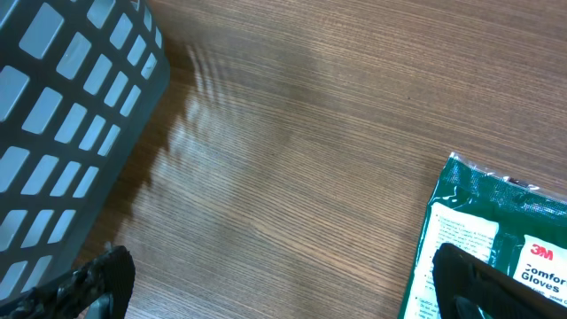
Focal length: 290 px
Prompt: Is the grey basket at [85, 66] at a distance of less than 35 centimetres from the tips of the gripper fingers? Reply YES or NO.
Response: YES

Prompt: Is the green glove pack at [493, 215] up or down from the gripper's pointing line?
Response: down

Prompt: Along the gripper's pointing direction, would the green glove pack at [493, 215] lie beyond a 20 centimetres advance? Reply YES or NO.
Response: NO

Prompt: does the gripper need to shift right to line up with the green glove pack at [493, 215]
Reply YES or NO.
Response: YES

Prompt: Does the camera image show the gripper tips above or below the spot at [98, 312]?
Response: above

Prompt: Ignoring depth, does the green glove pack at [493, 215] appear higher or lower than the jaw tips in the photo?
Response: higher

